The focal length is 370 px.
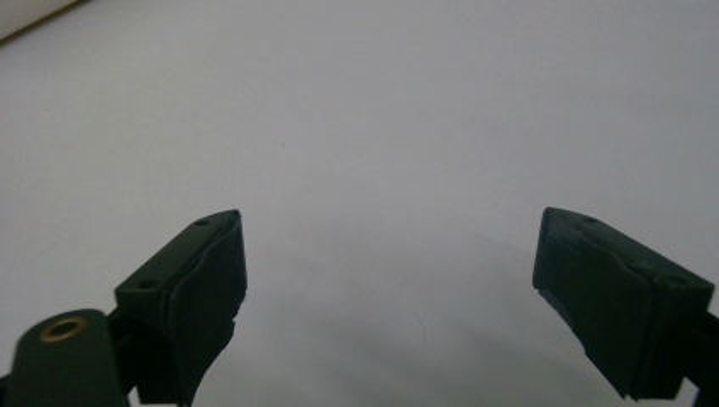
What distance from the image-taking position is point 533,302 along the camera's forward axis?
12.2cm

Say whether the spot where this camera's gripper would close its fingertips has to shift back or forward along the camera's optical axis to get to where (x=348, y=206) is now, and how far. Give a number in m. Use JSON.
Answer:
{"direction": "forward", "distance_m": 0.043}

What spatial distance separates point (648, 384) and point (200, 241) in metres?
0.089

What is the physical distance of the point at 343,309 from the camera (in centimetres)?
12.7

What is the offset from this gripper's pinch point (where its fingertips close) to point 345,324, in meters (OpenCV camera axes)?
(-0.013, 0.034, 0.011)

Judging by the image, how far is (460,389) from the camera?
10.8cm

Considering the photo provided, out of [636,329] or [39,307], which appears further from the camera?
[39,307]

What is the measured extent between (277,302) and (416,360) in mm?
51

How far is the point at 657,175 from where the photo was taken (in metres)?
0.150

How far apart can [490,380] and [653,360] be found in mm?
54

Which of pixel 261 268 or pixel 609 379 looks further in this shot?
pixel 261 268

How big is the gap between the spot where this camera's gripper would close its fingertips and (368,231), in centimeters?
3.5

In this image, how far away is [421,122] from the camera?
18.4cm

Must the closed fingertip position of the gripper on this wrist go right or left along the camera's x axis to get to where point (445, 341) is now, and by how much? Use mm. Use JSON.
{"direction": "right", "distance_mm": 19}

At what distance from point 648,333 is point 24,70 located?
0.362m

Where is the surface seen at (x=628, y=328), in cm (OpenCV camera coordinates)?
(4.8, 2.2, 6.6)

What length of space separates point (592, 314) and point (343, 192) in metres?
0.105

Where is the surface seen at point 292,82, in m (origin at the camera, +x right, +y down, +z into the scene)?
(-0.039, -0.071, 0.217)

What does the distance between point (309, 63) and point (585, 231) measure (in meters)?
0.194

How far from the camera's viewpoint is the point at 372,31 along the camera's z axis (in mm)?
246

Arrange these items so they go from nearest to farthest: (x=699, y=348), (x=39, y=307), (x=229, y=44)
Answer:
(x=699, y=348), (x=39, y=307), (x=229, y=44)

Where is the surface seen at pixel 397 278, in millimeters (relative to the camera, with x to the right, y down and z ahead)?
(14, 27, 132)

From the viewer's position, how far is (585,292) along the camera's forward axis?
0.249 feet

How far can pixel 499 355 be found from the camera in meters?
0.113

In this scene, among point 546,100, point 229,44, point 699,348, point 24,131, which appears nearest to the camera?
point 699,348

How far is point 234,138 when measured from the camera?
19.0 centimetres

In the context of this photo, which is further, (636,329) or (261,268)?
(261,268)
